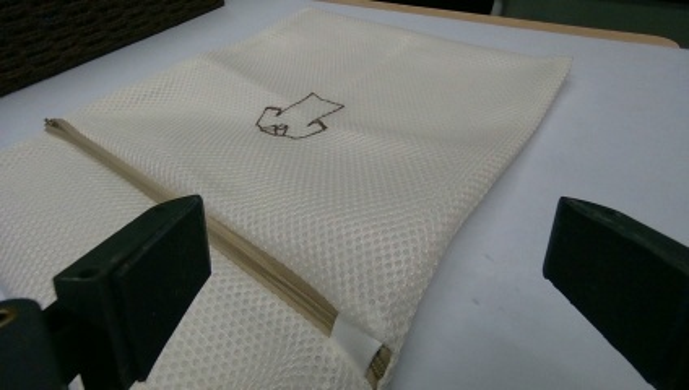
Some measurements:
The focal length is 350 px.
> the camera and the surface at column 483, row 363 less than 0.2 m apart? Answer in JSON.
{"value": true}
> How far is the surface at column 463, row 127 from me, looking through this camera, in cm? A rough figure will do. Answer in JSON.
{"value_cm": 25}
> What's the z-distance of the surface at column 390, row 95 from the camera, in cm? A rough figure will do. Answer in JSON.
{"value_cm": 28}
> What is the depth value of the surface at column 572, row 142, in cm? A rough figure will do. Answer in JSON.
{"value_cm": 23}
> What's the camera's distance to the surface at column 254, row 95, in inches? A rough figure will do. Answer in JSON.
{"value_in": 11}
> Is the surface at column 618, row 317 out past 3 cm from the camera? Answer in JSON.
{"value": true}
